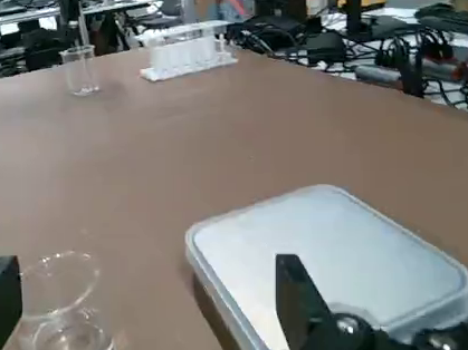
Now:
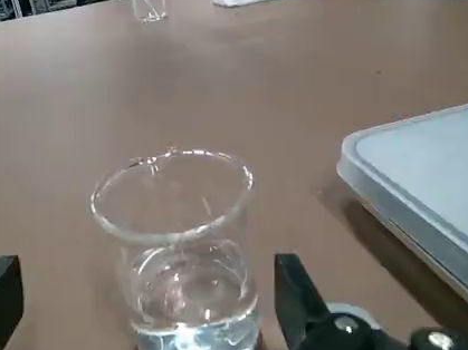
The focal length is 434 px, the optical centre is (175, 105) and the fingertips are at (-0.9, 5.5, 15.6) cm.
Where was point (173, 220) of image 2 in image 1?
[56, 301]
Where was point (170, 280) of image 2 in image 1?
[59, 340]
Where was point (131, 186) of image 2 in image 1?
[34, 279]
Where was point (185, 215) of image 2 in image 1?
[64, 297]
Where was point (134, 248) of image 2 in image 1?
[31, 323]
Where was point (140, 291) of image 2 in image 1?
out of view
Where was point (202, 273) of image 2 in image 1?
[81, 332]
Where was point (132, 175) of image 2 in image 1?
[34, 271]
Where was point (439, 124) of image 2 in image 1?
[256, 215]
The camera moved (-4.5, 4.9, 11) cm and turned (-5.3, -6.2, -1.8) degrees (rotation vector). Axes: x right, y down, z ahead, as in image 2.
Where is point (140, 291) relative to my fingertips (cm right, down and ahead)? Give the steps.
Same point in image 1: out of view, so can't triangulate
Depth: about 15.3 cm
Right of the camera = (x - centre x) * depth / focal length = (140 - 175) * 15.3 / 434 = -1.2 cm
Down from the camera = (y - centre y) * depth / focal length = (291 - 105) * 15.3 / 434 = 6.6 cm
From the fingertips = (right, down, depth) - fingertips = (-1.2, 6.6, 15.3) - (-0.9, 5.5, 15.6) = (-0.3, 1.1, -0.3) cm
Between the fingers? maybe
